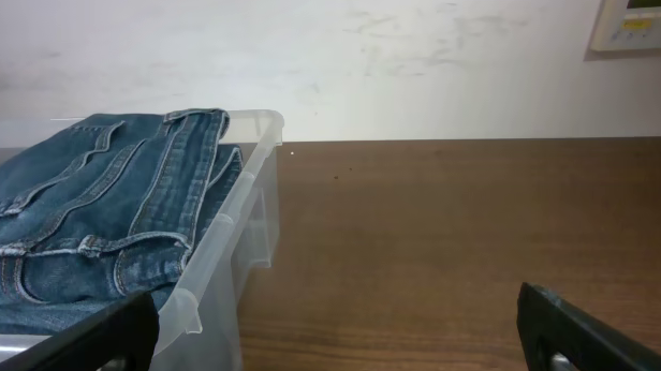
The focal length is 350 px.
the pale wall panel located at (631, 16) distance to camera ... 47.9 cm
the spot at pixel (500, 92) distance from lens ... 55.9 cm
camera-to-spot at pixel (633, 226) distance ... 38.6 cm
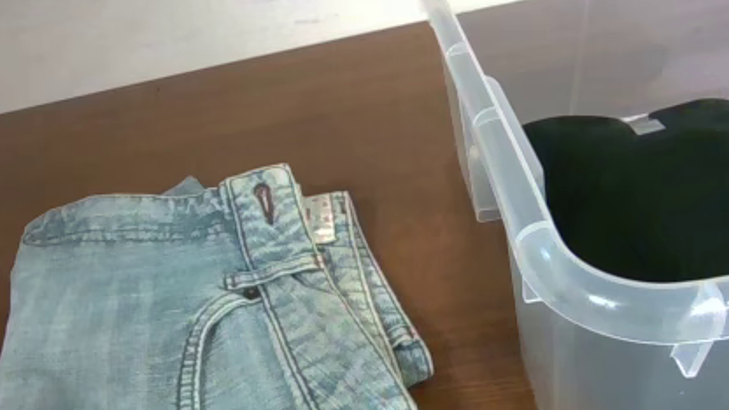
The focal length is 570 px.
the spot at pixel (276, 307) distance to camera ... 28.2 cm
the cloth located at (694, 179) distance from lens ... 24.2 cm
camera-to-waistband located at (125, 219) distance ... 32.9 cm
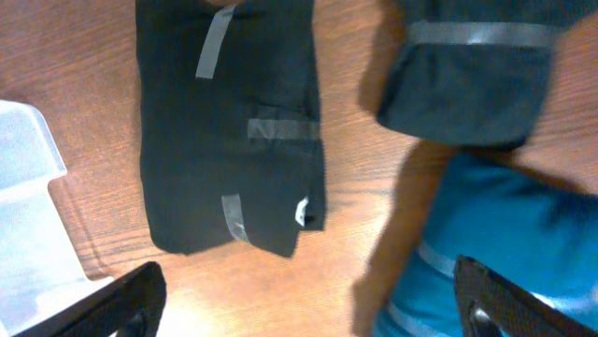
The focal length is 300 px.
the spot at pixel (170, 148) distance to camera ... 21.1 cm
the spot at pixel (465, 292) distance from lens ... 8.8 cm
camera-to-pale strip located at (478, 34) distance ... 19.5 cm
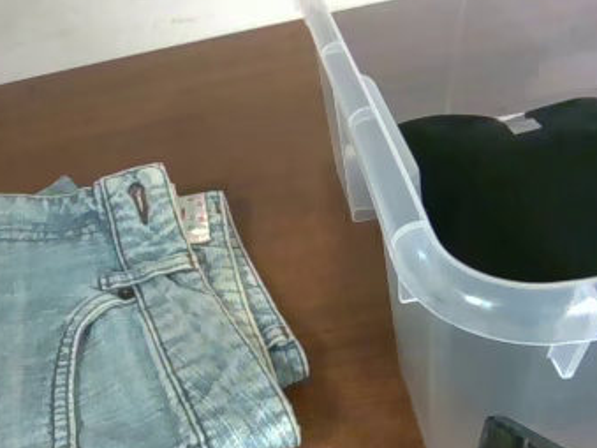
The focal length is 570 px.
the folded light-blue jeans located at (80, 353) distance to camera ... 25.8 cm
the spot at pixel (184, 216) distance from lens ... 33.5 cm
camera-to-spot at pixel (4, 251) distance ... 30.3 cm
